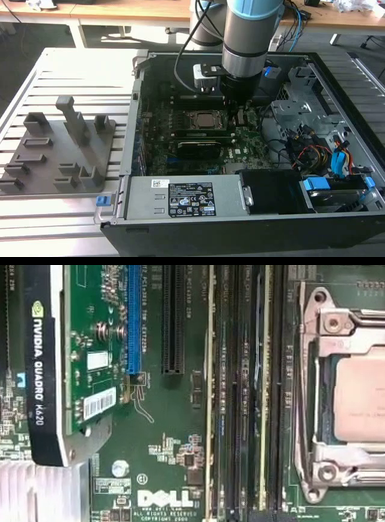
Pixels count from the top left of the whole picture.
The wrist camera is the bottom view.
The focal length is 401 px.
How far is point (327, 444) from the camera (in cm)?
18.8
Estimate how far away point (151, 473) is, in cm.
19.1
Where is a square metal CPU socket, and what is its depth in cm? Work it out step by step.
Location: (380, 394)
Opposite edges: (379, 356), (379, 441)
Size in pixels = 441 - 356 = 85 px
Real size: about 4.0 cm
Distance from the camera = focal length * real size / size in pixels = 401 * 4.0 / 85 = 18.9 cm
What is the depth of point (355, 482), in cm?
19.0
